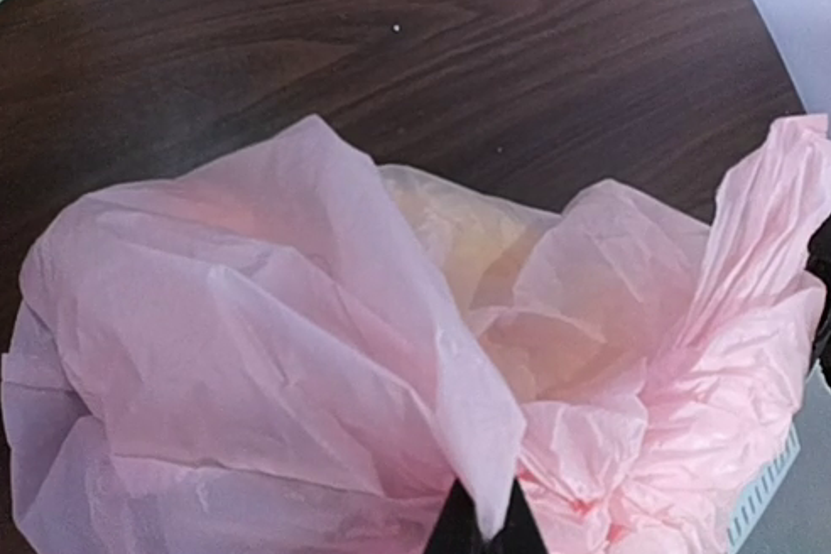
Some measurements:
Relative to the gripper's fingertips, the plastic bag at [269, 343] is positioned 0.04 m to the left, 0.02 m up and 0.02 m forward.
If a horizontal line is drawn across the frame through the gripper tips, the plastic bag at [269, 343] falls above it.
